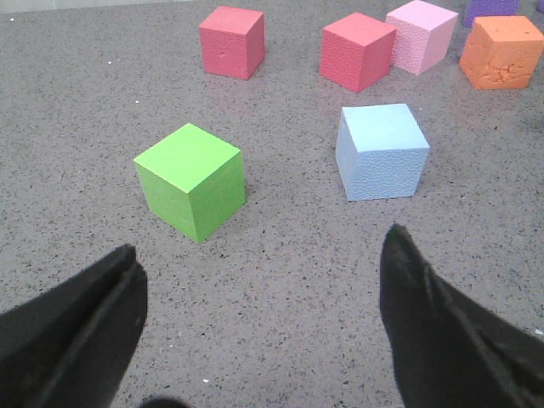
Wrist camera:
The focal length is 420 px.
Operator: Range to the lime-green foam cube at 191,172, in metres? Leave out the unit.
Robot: 0.312
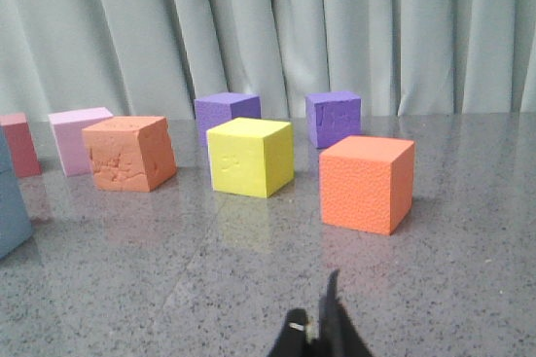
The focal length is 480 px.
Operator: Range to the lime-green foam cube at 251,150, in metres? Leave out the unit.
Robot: 0.440
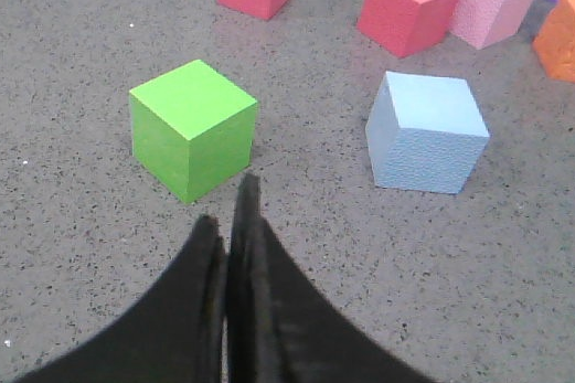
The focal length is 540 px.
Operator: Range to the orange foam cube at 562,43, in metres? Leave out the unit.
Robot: 0.495
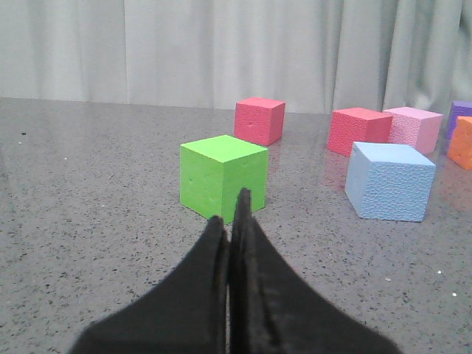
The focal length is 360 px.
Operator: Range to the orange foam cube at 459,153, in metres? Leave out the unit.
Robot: 0.512
